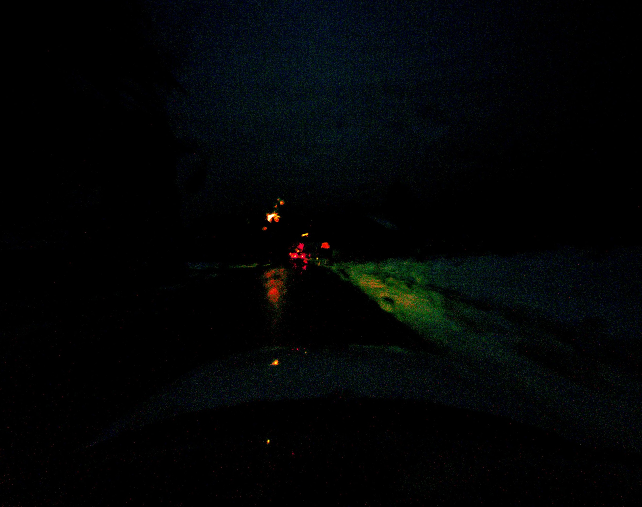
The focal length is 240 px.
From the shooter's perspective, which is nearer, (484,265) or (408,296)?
(408,296)

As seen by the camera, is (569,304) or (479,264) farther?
(479,264)

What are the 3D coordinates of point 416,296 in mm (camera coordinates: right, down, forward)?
(2694, 1303, 7097)

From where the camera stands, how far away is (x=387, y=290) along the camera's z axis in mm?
8640

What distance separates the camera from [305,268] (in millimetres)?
23219

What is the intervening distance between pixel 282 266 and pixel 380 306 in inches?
874

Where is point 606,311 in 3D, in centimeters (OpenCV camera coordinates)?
(535, 112, 458)

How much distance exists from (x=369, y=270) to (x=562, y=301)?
12.5m

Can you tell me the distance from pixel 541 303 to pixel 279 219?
50511 millimetres

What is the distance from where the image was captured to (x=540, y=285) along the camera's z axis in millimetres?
7554

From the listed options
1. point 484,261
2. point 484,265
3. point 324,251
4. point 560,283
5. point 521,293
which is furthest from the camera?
point 324,251

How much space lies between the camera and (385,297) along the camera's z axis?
7668 mm

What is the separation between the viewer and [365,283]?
1104 centimetres

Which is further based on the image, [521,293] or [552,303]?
[521,293]

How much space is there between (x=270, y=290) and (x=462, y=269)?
1112cm

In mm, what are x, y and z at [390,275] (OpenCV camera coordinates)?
(3541, 1235, 13084)

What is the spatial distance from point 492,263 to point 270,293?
14.0m

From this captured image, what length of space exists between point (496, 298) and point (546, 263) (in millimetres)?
10567

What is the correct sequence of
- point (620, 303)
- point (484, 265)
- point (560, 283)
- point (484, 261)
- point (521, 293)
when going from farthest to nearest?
point (484, 261)
point (484, 265)
point (560, 283)
point (521, 293)
point (620, 303)

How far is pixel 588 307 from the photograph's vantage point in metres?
4.88

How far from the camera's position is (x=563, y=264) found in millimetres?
12953

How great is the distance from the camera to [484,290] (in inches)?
294

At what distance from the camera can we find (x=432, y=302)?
617 cm
